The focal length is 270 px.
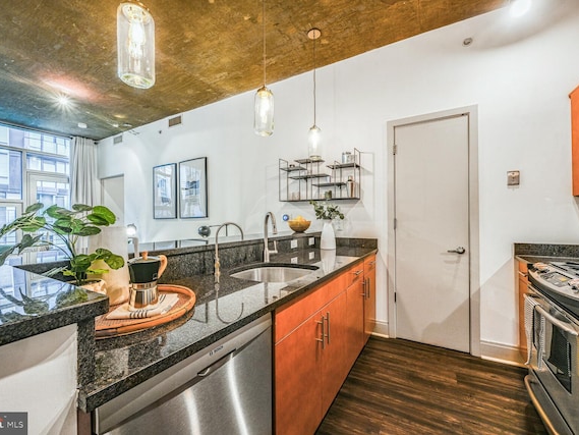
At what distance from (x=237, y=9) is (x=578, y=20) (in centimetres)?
261

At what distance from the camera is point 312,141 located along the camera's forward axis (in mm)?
2725

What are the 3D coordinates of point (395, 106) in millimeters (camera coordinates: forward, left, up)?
(2756, -1053, 1107)

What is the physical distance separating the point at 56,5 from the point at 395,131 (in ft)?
10.3

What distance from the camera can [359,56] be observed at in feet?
9.65

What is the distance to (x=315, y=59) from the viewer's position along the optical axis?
9.93 ft

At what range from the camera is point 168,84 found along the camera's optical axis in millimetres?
3537

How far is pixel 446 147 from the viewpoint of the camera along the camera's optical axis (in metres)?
2.54

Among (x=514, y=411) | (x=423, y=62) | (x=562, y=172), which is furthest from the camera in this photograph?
(x=423, y=62)

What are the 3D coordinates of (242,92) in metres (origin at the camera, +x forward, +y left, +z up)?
(3.82, 0.66, 1.76)

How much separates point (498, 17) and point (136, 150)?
18.1 ft

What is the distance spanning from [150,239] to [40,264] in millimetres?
4416

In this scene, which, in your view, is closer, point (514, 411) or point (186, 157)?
point (514, 411)

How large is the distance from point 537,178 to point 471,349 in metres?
1.51

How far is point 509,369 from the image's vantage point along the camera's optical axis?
219 centimetres

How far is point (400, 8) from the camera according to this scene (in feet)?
7.58

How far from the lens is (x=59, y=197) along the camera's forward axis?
5.57 meters

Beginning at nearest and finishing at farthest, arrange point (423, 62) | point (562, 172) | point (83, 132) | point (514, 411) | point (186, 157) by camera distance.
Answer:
point (514, 411), point (562, 172), point (423, 62), point (186, 157), point (83, 132)

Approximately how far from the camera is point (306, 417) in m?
1.37

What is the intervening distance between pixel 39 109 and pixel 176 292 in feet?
16.9

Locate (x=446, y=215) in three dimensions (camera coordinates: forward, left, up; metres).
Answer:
(2.53, -1.43, 0.02)

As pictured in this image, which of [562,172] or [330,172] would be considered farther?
[330,172]

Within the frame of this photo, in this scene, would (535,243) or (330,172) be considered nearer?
(535,243)
